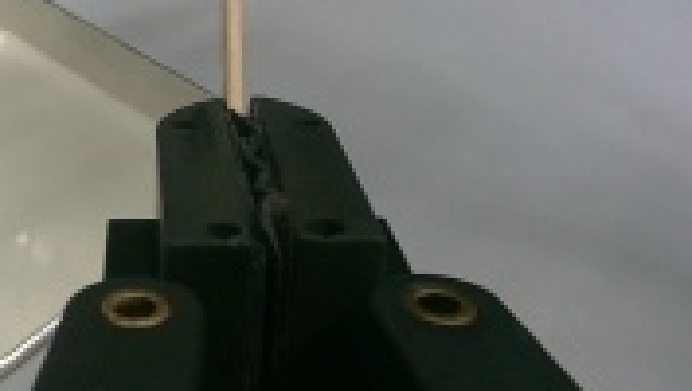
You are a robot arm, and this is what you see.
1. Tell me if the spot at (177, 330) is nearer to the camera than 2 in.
Nope.
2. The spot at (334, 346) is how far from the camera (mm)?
82 mm, roughly.
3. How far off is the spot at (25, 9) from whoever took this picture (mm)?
About 304 mm from the camera.
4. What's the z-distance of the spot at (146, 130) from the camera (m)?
About 0.290 m.
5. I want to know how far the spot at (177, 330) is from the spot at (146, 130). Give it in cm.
About 22.9 cm.
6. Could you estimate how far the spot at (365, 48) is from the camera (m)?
That's 0.371 m.
